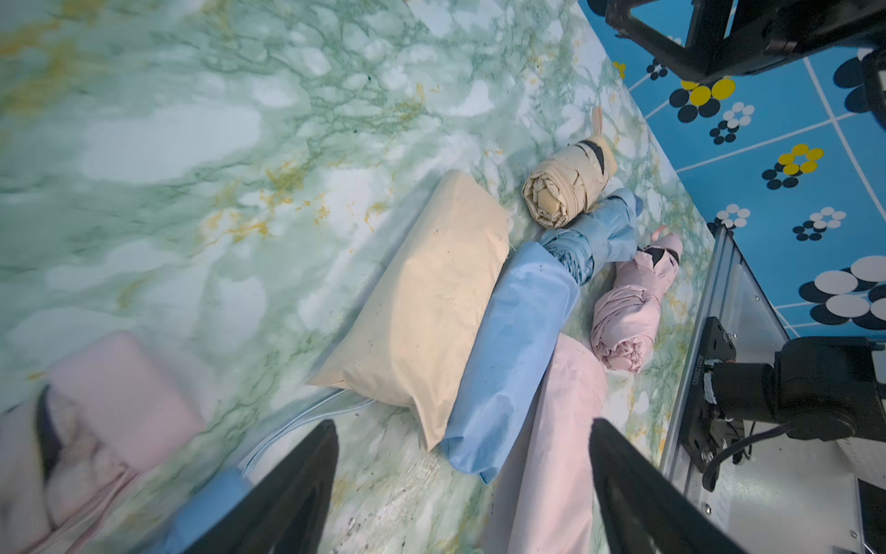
[INFO] the smooth beige sleeve near (398, 360) horizontal side vs hand: Left.
[INFO] the smooth beige sleeve near (398, 360) forward distance from tips along the approach axis: 7.2 cm.
